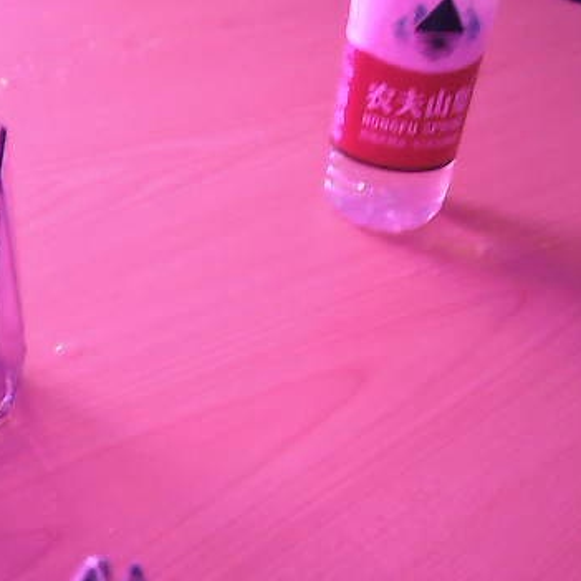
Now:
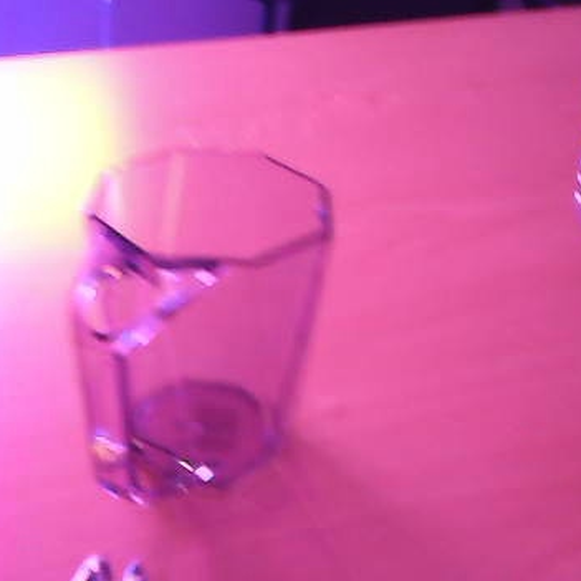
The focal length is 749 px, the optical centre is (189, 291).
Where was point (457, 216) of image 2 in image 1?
[204, 149]
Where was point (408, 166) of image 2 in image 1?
[159, 105]
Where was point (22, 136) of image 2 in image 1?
out of view
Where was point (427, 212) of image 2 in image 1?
[176, 149]
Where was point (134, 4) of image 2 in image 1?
out of view
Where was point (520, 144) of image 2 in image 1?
[267, 76]
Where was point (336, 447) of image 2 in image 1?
[72, 390]
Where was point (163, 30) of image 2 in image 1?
out of view
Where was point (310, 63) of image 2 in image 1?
[67, 10]
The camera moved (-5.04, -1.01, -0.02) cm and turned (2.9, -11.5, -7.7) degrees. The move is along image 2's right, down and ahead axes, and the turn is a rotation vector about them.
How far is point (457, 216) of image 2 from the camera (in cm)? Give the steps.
Same point in image 1: (204, 149)
Lens distortion: small
Without the rotation = (204, 149) rotated by (-2.9, 11.5, 7.7) degrees = (373, 198)
Disparity in x = 373 - 457 = -84 px
Pixels from centre = 373 - 189 = 184 px
Depth = (focal length × move right - pixels from centre × move ahead) / disparity = (749 × (-5.04) - 184 × (-0.02)) / (-84) = (-3774.96 - (-3.68)) / (-84) = -3771.28 / (-84) = 44.9 cm
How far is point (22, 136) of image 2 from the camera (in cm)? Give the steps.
Same point in image 1: out of view, so can't triangulate
Depth by eye ≈ 54.3 cm
